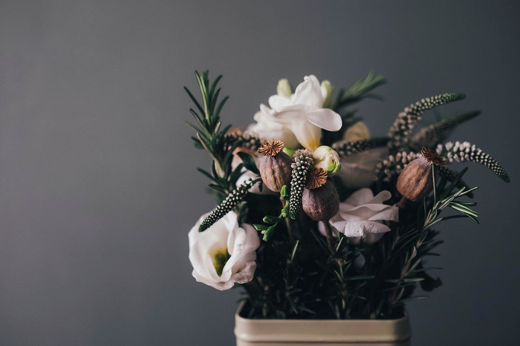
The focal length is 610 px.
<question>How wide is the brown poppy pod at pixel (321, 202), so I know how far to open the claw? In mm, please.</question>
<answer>24mm</answer>
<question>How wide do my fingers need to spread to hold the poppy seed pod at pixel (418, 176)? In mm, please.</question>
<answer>22mm</answer>
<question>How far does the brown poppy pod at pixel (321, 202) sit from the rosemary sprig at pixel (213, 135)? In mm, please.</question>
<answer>100mm</answer>
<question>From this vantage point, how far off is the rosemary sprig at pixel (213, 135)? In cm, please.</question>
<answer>44.1cm</answer>
